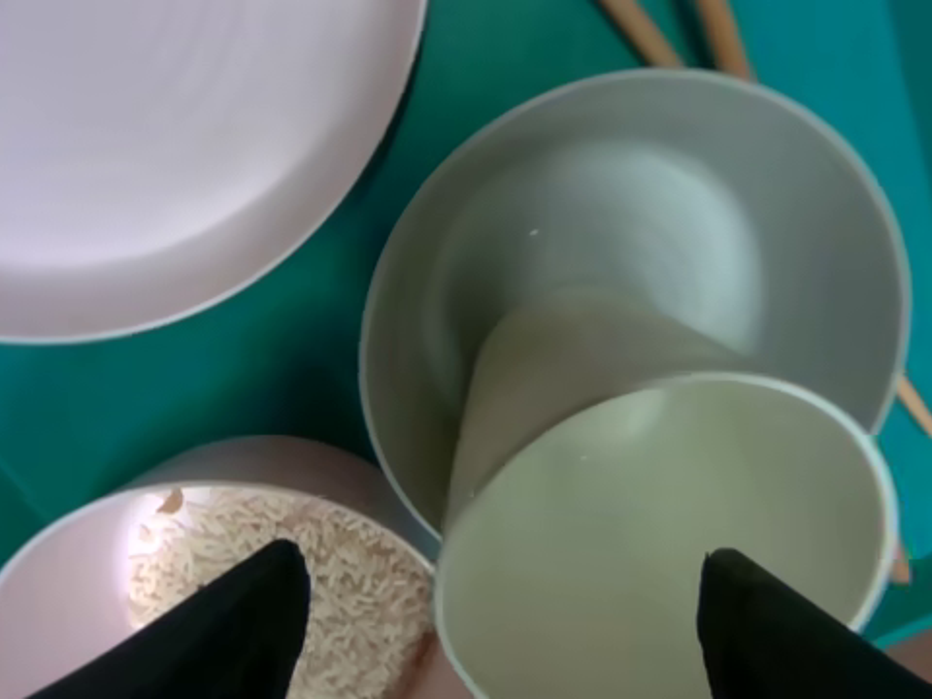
### Suppose you drive the end effector forward by 4 cm. Would you still come up short of the metal-rimmed bowl @ (659, 214)?
yes

### I need to line up with the large white plate @ (117, 158). How far sideways?
left by 9.5 cm

### If I'm looking through this camera, how far away is the large white plate @ (117, 158)?
15.3 cm

### Determine whether the gripper is lined up with the metal-rimmed bowl @ (659, 214) to a tolerance of 3.2 cm.
no

